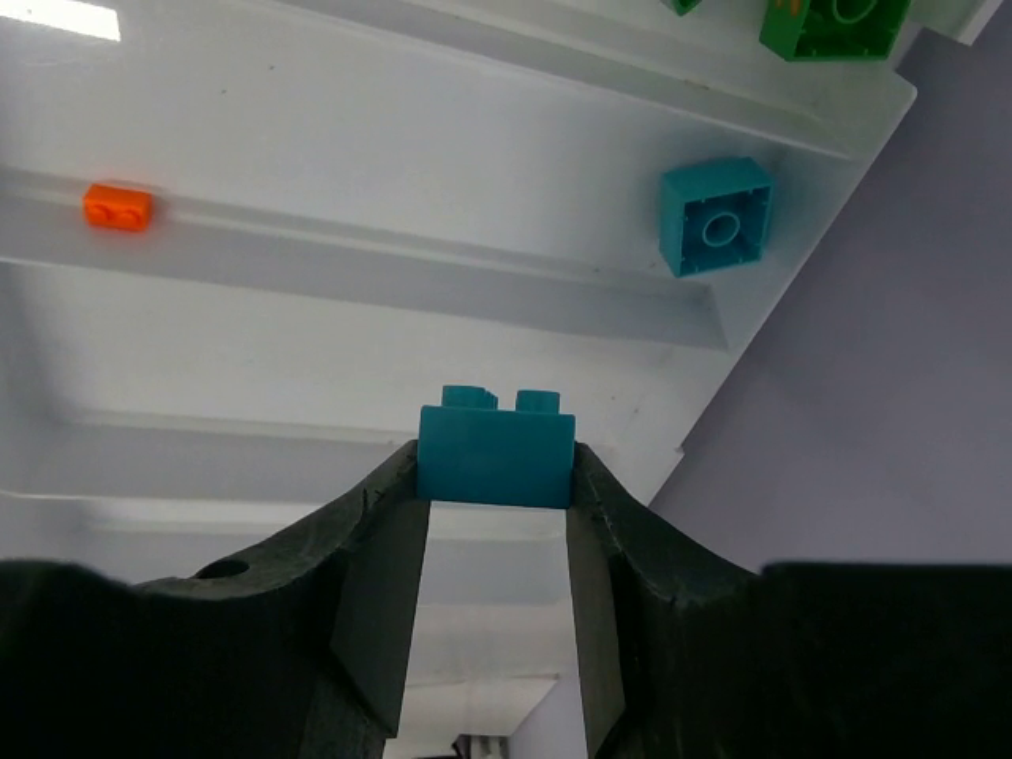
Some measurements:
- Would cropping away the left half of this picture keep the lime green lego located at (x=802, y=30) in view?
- yes
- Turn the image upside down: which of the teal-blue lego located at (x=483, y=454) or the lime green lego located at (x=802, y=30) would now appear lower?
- the lime green lego
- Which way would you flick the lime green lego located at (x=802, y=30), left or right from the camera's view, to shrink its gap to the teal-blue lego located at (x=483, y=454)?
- left
